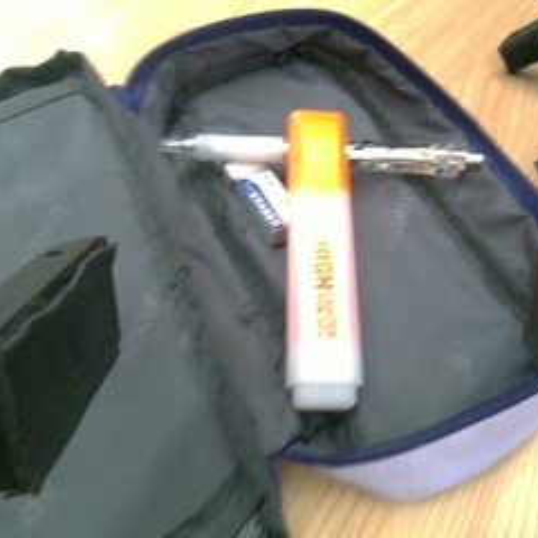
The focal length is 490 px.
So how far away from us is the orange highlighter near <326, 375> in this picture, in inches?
6 in
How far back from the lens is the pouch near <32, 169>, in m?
0.19 m
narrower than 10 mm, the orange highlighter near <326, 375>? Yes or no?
No
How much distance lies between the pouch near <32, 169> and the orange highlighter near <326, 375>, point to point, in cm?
14 cm
